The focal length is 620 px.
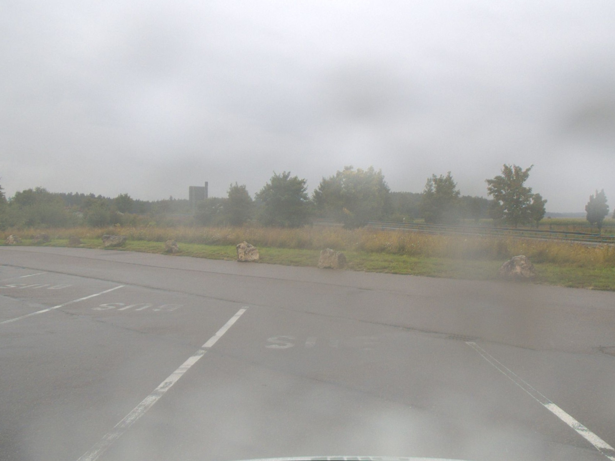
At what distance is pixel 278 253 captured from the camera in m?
24.0

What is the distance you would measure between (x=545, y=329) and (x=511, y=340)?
1196 millimetres

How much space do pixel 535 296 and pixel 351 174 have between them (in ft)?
145

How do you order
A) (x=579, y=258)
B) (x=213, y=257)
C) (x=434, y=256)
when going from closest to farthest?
(x=579, y=258) → (x=434, y=256) → (x=213, y=257)

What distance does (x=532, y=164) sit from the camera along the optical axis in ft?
215

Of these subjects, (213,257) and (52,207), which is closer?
(213,257)

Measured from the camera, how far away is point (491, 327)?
30.9 feet

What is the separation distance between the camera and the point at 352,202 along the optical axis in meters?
55.7

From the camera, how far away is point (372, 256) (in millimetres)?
21183

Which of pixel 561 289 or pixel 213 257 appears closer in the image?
pixel 561 289

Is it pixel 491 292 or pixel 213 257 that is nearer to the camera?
pixel 491 292

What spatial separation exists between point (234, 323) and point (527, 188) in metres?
60.4

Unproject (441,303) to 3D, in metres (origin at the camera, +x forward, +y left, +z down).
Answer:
(12.15, -2.64, 1.37)

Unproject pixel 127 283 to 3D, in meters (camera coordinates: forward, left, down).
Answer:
(16.39, 4.71, 1.31)

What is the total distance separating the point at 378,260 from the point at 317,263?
2042 millimetres

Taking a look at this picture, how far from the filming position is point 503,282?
1513 cm

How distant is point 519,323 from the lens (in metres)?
9.84

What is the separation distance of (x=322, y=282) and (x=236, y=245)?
1263cm

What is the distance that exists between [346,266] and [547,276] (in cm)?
656

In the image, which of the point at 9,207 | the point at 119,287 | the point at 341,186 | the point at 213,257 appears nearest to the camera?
the point at 119,287

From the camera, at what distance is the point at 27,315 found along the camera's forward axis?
10926 mm

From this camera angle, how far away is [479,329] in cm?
936

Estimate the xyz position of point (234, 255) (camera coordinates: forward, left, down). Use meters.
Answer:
(24.76, 2.91, 0.94)
